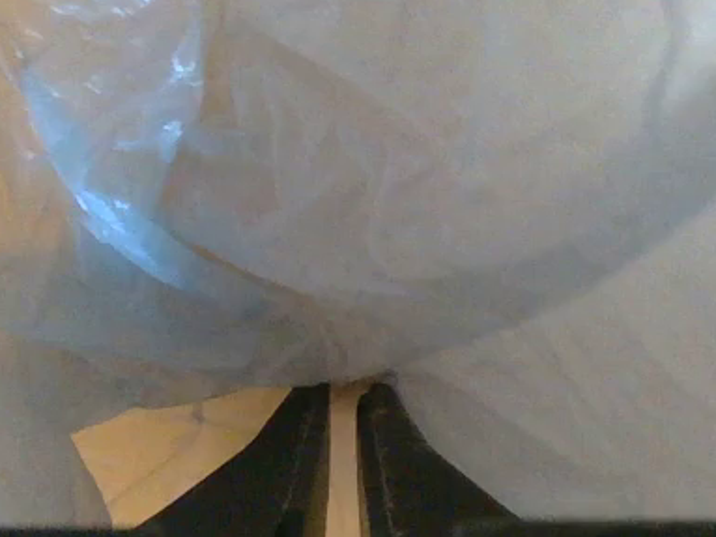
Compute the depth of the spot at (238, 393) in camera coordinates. ~153 mm
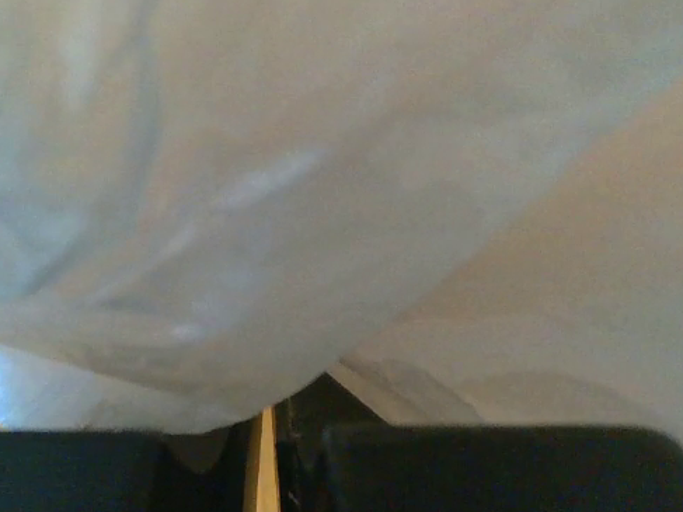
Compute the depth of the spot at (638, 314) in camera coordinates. ~142 mm
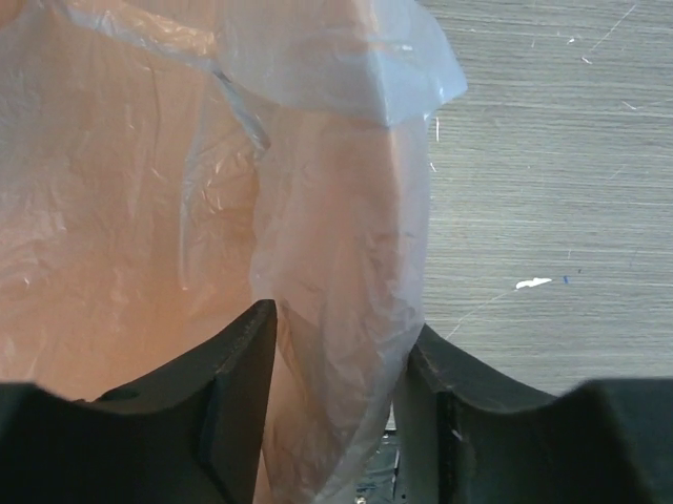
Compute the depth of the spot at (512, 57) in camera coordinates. ~308 mm
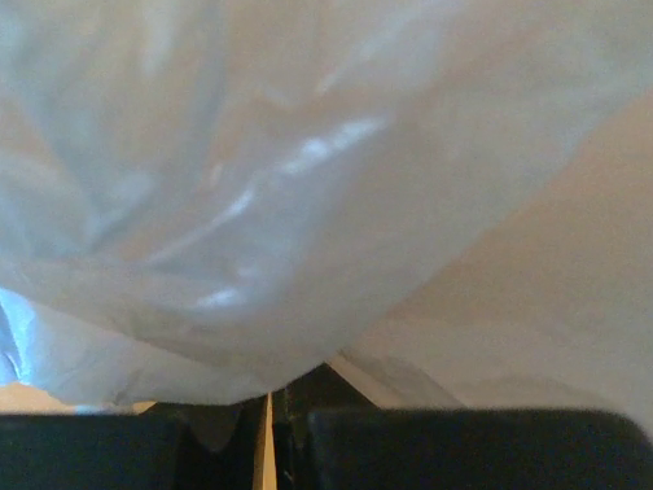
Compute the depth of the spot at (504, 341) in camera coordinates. ~127 mm
